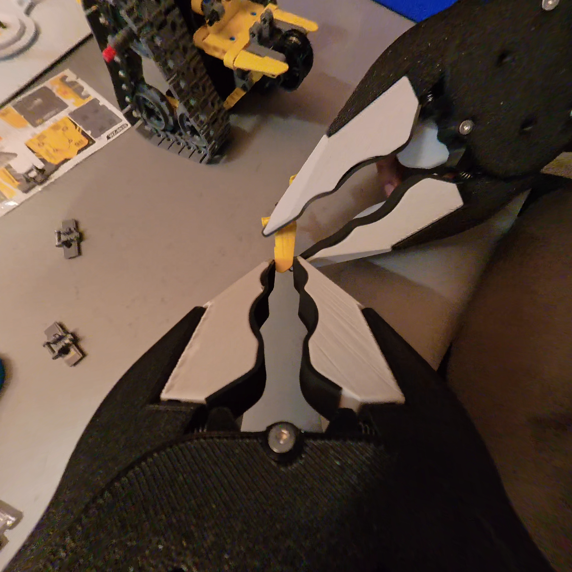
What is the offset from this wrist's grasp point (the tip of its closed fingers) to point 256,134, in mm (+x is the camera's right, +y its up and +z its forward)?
(-30, 140, 93)

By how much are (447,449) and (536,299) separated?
0.150m

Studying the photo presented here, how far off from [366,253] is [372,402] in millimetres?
100

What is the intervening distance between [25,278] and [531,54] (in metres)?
0.345

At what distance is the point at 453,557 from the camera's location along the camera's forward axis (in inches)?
1.48

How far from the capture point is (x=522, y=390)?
12.7 centimetres

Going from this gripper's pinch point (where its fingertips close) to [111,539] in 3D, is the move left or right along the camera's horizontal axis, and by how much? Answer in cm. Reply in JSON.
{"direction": "left", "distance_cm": 2.8}

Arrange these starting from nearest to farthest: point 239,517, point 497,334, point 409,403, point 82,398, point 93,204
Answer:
point 239,517 → point 409,403 → point 497,334 → point 82,398 → point 93,204

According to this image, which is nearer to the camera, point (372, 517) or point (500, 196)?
point (372, 517)

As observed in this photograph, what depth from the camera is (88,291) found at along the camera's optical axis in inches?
7.74

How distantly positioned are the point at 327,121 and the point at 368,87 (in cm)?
16.1

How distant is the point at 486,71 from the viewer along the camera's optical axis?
0.101 m

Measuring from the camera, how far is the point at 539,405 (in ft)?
0.394

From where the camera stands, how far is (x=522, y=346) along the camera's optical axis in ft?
0.450

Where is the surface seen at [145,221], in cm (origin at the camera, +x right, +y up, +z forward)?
(-12.7, 5.8, 21.6)

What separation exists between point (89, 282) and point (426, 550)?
0.819 feet

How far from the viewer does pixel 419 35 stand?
0.101m

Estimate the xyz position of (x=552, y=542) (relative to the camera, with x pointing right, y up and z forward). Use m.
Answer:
(0.108, -0.104, 0.097)

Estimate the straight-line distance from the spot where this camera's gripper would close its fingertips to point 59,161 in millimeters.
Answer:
262

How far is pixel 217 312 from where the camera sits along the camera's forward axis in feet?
0.304

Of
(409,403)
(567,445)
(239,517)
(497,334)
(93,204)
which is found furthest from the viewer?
(93,204)

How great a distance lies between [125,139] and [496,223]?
363 millimetres

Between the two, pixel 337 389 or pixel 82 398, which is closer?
pixel 337 389

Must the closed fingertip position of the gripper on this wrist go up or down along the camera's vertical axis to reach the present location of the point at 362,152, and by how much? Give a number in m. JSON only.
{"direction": "up", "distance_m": 0.053}

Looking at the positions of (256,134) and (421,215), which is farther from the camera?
(256,134)

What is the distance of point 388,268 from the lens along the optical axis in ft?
0.655

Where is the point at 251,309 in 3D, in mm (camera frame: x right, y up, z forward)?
(-13, -9, 94)
